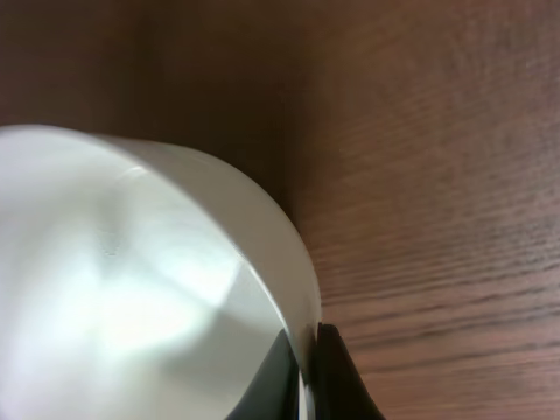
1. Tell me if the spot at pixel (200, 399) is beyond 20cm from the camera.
no
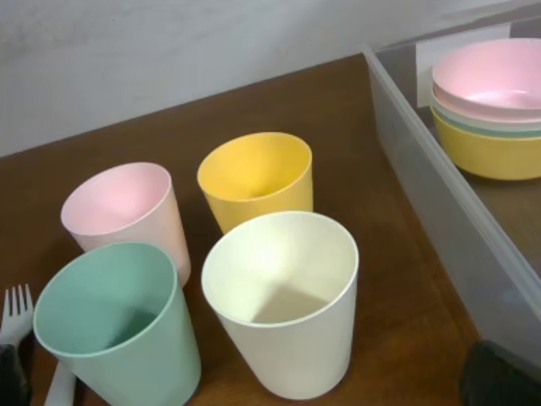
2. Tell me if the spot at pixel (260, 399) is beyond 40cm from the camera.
no
